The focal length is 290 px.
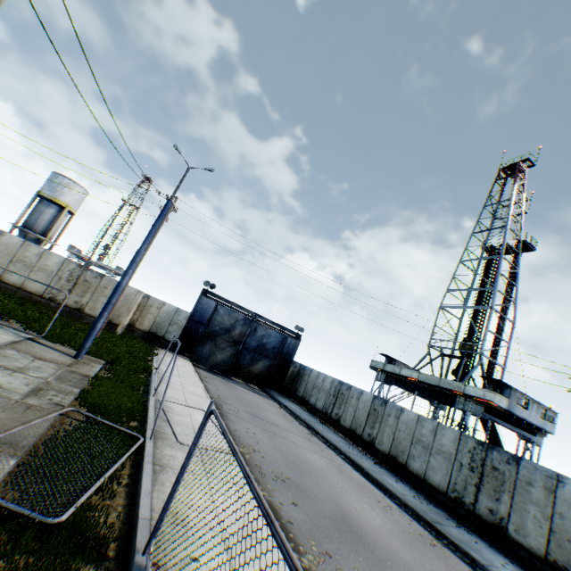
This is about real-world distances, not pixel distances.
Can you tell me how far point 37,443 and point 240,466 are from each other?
555cm

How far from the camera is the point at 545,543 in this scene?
993 centimetres

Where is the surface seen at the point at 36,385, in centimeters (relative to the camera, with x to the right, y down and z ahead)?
(-674, 271, 772)

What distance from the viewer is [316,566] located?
18.8ft

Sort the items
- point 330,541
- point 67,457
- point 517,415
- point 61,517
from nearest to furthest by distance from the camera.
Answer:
point 61,517 → point 67,457 → point 330,541 → point 517,415

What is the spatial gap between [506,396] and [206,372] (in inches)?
924

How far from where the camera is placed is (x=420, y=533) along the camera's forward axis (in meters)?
9.53

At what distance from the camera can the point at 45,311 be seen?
16484 mm

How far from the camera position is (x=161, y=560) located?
13.4ft

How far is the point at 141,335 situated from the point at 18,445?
782 inches

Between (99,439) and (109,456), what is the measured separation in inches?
25.5

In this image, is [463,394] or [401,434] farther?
[463,394]

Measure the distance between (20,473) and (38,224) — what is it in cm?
3859

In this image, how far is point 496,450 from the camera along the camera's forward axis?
12.3 metres

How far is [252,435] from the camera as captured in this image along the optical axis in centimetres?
1211

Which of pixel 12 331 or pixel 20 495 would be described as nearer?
pixel 20 495

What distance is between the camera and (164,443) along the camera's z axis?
24.9ft

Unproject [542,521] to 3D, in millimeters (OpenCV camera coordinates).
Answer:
(9195, 8459, 10234)

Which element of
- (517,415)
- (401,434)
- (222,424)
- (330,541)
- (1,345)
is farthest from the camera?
(517,415)

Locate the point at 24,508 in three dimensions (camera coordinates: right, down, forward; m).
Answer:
(-3.61, 3.08, 3.95)

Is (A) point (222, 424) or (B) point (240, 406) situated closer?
(A) point (222, 424)

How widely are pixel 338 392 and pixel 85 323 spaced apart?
18.8 m

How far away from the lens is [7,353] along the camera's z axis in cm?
903
